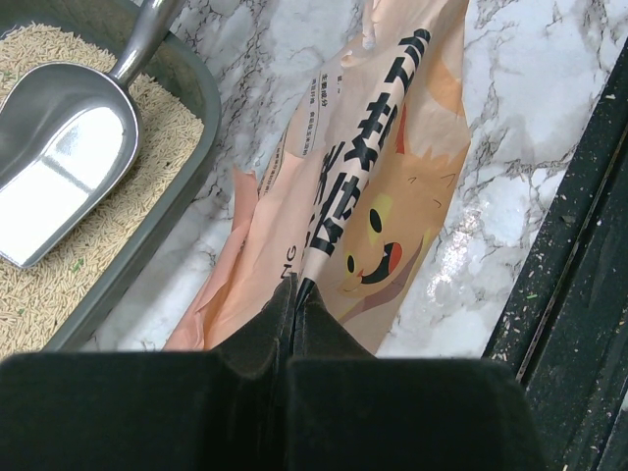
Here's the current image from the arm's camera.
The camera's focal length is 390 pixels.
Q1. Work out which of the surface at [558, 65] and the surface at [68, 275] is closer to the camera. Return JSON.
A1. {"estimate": "surface at [68, 275]"}

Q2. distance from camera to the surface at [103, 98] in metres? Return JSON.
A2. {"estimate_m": 0.260}

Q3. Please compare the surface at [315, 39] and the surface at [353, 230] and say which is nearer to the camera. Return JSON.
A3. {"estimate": "surface at [353, 230]"}

